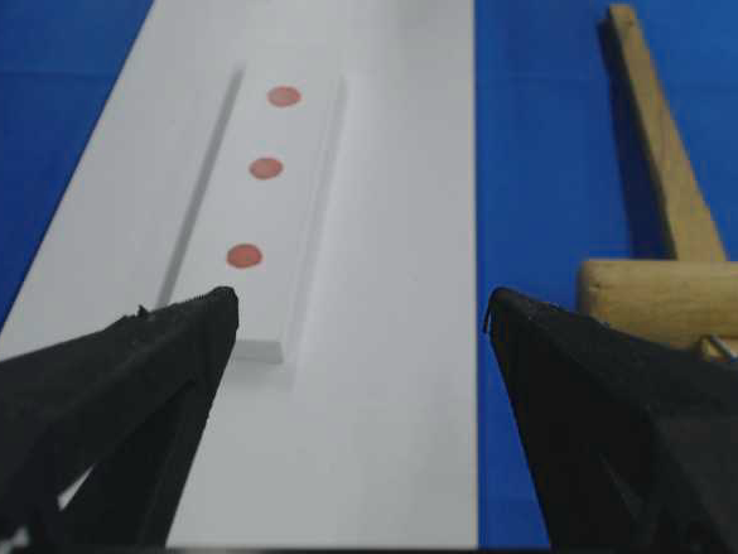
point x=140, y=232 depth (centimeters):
41.8
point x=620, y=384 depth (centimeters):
10.3
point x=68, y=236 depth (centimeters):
41.6
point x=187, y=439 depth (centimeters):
13.8
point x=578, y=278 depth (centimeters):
36.7
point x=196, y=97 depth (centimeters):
49.2
